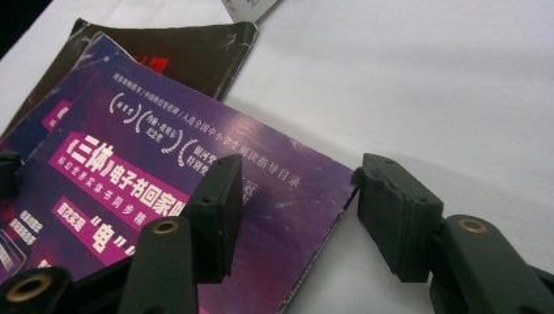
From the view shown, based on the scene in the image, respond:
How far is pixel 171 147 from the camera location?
0.449 ft

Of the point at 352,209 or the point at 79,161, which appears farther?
the point at 79,161

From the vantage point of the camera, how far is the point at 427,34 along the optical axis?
131 millimetres

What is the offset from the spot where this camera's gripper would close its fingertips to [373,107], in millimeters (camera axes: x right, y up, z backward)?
(34, 28, -14)

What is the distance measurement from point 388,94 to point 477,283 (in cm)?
9.2

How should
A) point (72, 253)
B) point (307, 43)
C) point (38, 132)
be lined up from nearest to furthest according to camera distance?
point (72, 253) → point (307, 43) → point (38, 132)

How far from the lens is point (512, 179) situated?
9.5 centimetres

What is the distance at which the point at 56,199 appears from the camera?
0.159 m

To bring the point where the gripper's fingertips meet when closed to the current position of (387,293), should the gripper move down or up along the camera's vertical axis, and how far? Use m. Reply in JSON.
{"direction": "down", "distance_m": 0.039}

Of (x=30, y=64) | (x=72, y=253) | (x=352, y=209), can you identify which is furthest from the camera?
(x=30, y=64)

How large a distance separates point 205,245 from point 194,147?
6.7cm

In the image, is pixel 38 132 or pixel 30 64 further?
pixel 30 64

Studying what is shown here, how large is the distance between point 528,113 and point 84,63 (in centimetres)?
25.9

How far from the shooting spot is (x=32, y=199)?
0.167m

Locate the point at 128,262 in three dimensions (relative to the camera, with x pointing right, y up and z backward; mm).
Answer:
(-34, -24, -65)

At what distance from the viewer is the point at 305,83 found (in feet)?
0.482

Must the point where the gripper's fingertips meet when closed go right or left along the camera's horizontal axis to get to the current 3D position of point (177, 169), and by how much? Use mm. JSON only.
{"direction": "left", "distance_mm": 53}

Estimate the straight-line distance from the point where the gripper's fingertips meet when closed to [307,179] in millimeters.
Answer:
14

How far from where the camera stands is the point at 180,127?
141 mm

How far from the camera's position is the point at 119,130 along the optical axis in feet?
0.530

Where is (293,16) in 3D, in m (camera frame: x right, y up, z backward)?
(0.010, 0.086, -0.173)

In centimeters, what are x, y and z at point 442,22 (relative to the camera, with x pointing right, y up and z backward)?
(7.7, 6.2, -13.1)

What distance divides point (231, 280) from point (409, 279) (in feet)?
0.178

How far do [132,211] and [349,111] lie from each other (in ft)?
0.351

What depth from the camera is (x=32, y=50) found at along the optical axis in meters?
0.322

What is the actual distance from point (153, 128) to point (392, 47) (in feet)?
0.417

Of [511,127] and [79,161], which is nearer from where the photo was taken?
[511,127]
